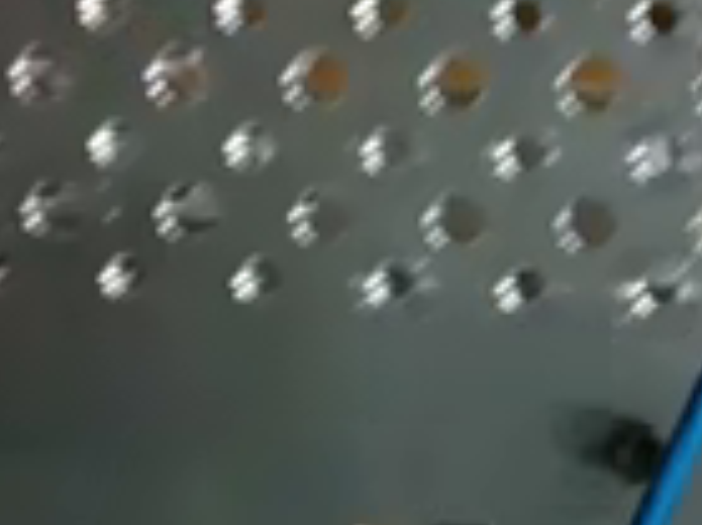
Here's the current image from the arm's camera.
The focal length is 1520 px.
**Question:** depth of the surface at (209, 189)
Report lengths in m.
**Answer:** 0.237

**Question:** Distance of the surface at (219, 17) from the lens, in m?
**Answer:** 0.234

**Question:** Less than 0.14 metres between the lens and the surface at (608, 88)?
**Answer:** No

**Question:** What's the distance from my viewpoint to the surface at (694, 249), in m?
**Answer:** 0.221

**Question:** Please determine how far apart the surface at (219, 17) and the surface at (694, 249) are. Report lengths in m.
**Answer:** 0.077

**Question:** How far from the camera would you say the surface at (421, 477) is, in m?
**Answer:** 0.234

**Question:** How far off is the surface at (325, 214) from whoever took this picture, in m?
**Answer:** 0.234

